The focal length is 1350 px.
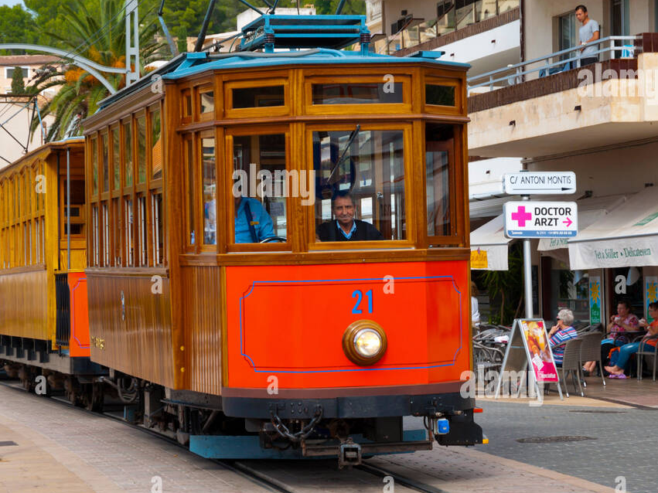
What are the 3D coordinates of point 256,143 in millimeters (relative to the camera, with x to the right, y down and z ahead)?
(-572, -812, 10589)

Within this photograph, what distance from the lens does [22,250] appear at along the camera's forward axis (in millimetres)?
19448

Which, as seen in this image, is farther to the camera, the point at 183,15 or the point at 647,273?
the point at 183,15

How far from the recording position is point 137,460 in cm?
1266

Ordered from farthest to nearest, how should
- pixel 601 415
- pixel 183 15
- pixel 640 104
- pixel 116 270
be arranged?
pixel 183 15 → pixel 640 104 → pixel 601 415 → pixel 116 270

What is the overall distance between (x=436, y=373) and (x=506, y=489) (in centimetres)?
105

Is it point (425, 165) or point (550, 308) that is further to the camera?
point (550, 308)

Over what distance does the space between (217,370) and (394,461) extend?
2465 mm

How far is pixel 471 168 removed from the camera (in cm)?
3458

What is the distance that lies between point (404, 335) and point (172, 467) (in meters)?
2.92

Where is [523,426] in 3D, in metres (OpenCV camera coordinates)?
(2.21, 2.05, 15.54)

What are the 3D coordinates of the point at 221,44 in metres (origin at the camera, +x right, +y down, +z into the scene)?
(-0.96, -1.81, 12.04)

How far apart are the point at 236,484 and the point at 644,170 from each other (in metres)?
14.1

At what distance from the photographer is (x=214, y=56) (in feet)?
37.5

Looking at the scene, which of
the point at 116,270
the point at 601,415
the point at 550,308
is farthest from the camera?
the point at 550,308

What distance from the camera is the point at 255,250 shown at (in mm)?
10535

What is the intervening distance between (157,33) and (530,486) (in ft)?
124

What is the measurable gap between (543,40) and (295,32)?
54.5ft

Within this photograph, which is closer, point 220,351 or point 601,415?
point 220,351

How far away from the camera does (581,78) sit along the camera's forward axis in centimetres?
2165

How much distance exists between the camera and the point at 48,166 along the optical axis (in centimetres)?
1752

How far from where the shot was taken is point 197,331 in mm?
11074

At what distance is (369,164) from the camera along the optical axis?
1050cm
